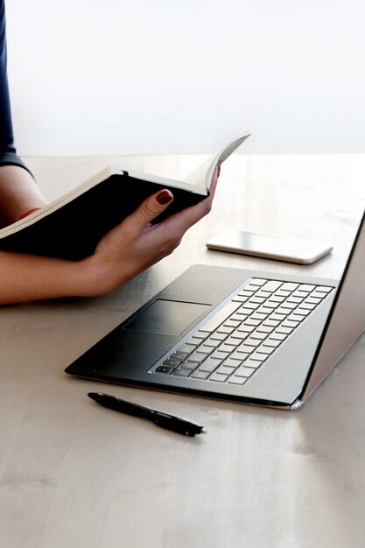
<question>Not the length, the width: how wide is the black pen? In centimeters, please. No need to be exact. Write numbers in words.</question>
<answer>one centimetre</answer>
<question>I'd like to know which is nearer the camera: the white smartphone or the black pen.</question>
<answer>the black pen</answer>
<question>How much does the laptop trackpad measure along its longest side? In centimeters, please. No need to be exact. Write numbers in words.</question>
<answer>ten centimetres</answer>
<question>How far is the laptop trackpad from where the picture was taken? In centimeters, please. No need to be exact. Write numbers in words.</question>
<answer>one hundred fifty-two centimetres</answer>
